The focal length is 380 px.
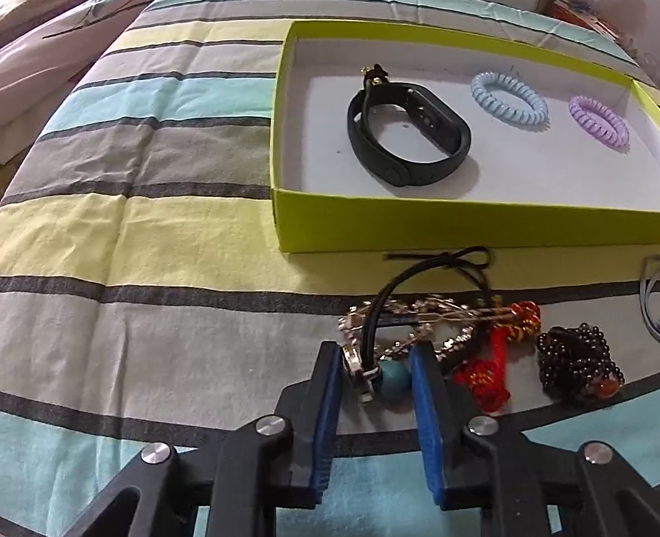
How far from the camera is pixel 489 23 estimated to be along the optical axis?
0.975ft

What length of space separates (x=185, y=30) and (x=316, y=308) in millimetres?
263

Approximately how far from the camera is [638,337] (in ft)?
0.44

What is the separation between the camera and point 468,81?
0.22 metres

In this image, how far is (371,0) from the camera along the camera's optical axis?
0.30 metres

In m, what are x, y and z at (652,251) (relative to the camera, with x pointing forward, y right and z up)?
(0.160, 0.182, 0.008)

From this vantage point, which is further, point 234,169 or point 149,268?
point 234,169

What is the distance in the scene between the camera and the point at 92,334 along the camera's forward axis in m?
0.12

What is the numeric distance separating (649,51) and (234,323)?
181.2 centimetres

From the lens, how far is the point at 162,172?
0.544 feet

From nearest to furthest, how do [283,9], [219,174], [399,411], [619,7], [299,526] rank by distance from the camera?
[299,526] → [399,411] → [219,174] → [283,9] → [619,7]

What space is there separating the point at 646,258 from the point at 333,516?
0.20m

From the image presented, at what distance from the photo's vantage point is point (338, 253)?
0.493 feet

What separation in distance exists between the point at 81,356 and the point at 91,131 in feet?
0.43

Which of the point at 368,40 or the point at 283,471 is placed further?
the point at 368,40

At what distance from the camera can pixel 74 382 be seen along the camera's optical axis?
4.51 inches

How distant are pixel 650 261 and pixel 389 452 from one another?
0.575ft

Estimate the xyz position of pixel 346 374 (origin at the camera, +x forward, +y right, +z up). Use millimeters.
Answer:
(126, 5, -36)

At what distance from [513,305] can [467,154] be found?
7.7 cm

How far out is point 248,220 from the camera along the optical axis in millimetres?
156

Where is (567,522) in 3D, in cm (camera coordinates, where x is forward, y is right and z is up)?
(5.5, 4.7, -5.4)

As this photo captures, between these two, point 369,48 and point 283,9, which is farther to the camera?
point 283,9

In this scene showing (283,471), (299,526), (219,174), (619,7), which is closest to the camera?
(283,471)
